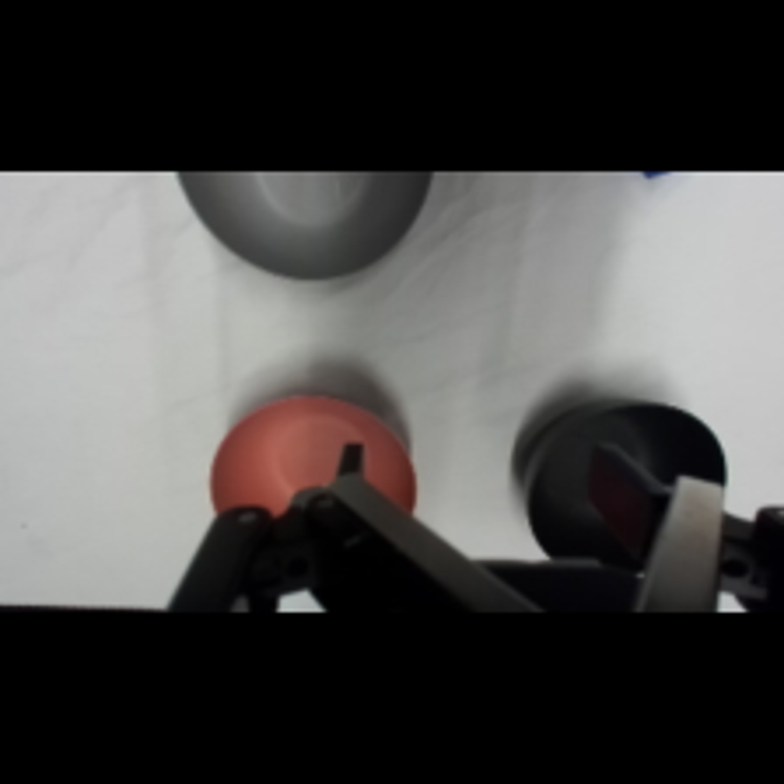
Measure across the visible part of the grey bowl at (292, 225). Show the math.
Physical span: about 14.2 cm
Edge pixels: (208, 225), (411, 225)
Span in the image = 411 - 208 = 203 px
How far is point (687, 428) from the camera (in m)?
0.366
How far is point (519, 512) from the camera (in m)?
0.448
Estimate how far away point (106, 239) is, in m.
0.346
